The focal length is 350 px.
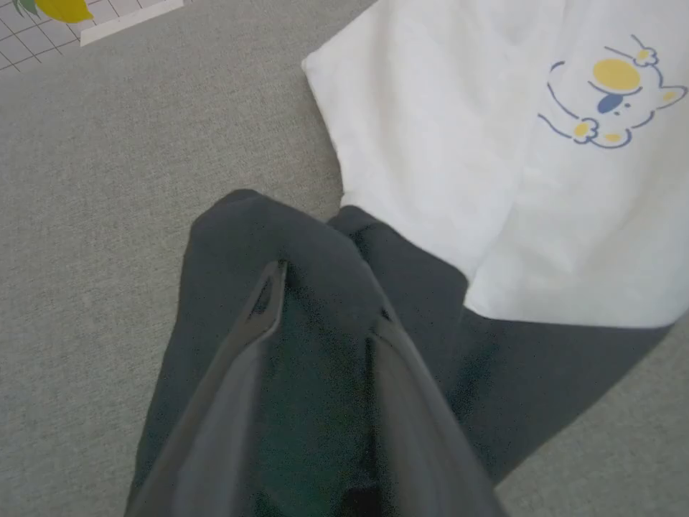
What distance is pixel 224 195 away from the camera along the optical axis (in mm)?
176

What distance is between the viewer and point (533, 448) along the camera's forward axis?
132mm

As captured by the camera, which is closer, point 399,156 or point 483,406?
point 483,406

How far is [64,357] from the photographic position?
0.494 feet

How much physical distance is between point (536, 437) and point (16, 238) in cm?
26.9

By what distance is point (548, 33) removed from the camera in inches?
7.13

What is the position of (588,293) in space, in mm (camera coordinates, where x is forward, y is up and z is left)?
(137, -13, -89)

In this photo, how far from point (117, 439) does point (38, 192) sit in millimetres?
155

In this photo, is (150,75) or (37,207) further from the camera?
(150,75)

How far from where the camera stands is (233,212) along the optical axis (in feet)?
0.490

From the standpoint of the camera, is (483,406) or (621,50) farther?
(621,50)

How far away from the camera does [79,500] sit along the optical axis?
13.2 cm

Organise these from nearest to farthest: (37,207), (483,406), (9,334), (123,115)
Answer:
1. (483,406)
2. (9,334)
3. (37,207)
4. (123,115)

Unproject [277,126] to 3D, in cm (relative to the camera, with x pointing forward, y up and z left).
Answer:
(19.1, 7.4, 3.8)

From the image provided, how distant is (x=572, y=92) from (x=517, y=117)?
43 mm

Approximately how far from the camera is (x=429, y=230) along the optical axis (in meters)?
0.146

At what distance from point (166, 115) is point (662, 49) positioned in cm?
28.3

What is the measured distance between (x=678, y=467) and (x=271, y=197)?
194 millimetres

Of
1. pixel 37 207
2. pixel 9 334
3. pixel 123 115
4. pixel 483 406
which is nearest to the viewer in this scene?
pixel 483 406

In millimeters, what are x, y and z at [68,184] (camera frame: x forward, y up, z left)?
(188, 44, 164)

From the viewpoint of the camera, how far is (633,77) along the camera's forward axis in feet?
0.613

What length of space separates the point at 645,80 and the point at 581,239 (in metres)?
0.110

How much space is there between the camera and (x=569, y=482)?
133 millimetres
